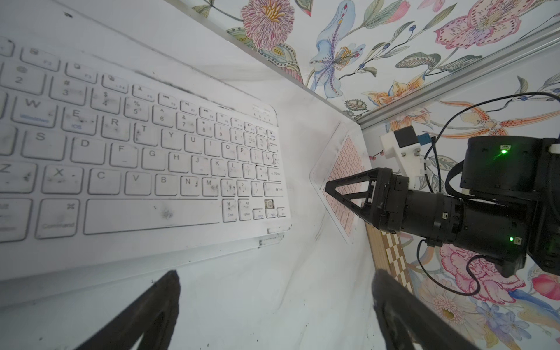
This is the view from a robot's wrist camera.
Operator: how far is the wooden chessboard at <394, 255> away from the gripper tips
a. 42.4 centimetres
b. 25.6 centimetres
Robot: a.
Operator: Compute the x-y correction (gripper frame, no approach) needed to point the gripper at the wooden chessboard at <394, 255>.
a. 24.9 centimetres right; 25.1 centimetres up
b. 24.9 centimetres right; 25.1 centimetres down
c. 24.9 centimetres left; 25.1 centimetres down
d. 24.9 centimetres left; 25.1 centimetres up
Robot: b.
